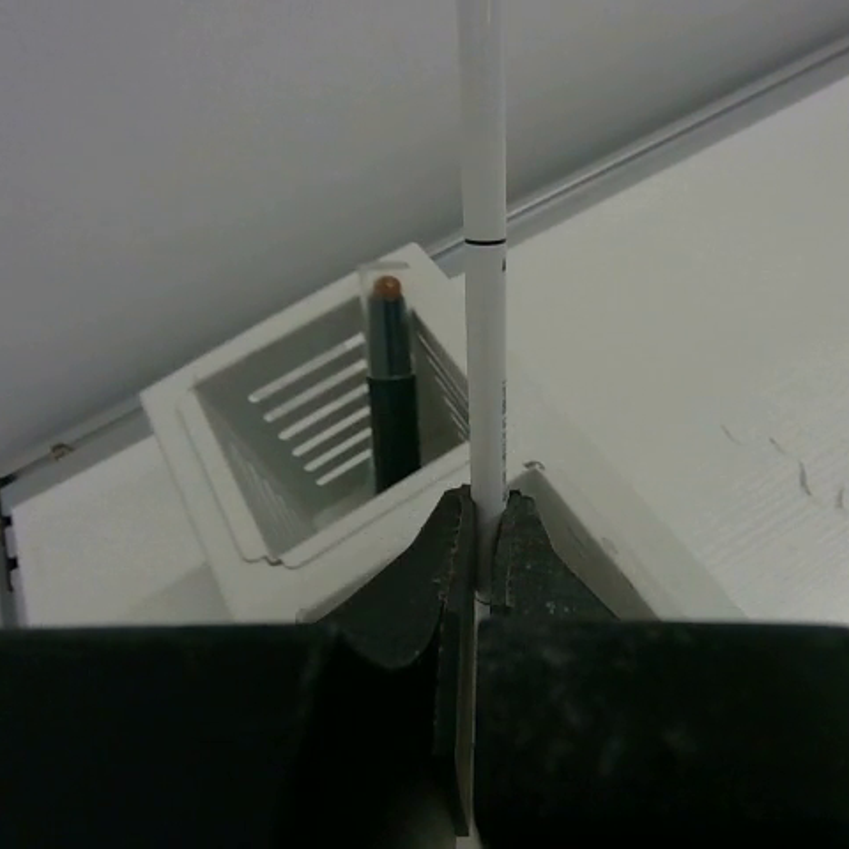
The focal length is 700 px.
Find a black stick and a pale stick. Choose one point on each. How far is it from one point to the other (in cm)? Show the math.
Black stick: at (390, 379), depth ~ 22.6 cm
Pale stick: at (481, 213), depth ~ 10.9 cm
Offset across the image ~ 4.2 cm
Depth offset = 22.6 - 10.9 = 11.7 cm
Total distance = sqrt(offset across the image**2 + depth offset**2) = sqrt(4.2**2 + 11.7**2) = 12.4 cm
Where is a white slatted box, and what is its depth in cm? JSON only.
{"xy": [223, 444], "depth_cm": 21.4}
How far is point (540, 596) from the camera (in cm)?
9.0
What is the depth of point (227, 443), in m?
0.22
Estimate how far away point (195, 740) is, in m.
0.03
